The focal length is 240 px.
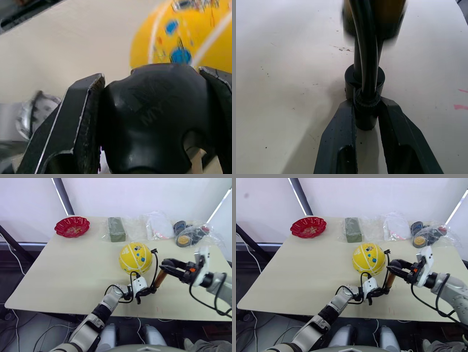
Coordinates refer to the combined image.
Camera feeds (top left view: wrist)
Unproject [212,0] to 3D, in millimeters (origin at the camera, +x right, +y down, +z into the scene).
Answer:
(94, -83, 219)

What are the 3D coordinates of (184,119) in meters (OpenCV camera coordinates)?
(0.020, 0.010, 0.070)

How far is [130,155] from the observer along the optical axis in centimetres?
7.0

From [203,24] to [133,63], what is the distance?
8.6 cm

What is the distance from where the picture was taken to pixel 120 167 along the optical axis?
7.1 centimetres

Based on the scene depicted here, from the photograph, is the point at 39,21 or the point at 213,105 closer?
the point at 213,105

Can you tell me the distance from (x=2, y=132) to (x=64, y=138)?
0.816ft

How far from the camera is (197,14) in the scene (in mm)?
214

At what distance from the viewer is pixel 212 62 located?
0.660ft

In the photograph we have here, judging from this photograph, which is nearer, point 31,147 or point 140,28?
point 31,147

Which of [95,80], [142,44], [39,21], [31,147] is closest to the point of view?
[31,147]

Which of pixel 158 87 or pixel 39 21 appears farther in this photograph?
pixel 39 21

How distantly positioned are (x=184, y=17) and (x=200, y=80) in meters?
0.156

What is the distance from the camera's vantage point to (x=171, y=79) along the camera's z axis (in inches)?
3.08

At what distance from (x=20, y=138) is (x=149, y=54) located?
0.568 ft

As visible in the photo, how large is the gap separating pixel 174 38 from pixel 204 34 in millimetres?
28

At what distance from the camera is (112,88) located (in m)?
0.085

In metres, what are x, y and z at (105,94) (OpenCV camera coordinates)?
(-0.004, 0.002, 0.086)

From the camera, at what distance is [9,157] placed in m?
0.310

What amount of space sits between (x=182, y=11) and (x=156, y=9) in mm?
43

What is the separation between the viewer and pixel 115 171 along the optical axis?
0.238ft

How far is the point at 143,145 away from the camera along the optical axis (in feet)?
0.228

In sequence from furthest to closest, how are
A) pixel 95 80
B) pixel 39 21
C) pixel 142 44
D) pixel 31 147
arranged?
1. pixel 39 21
2. pixel 142 44
3. pixel 95 80
4. pixel 31 147
